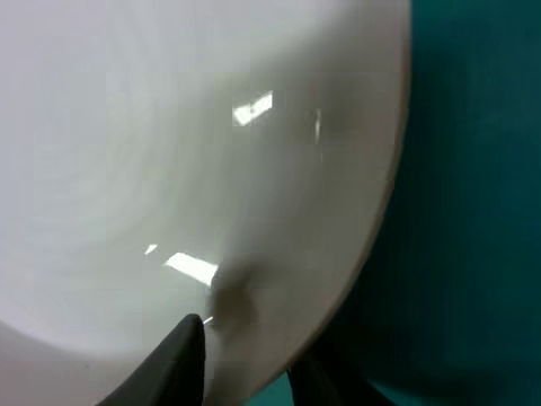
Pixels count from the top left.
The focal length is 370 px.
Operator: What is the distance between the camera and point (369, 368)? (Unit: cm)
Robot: 9.8 centimeters
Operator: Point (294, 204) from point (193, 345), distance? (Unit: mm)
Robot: 42 millimeters
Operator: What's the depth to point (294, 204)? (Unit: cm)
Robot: 9.6 centimeters
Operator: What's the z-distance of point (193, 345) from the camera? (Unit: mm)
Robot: 79 millimeters
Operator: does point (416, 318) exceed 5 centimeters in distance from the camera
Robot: yes
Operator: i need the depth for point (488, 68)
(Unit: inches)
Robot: 3.2 inches
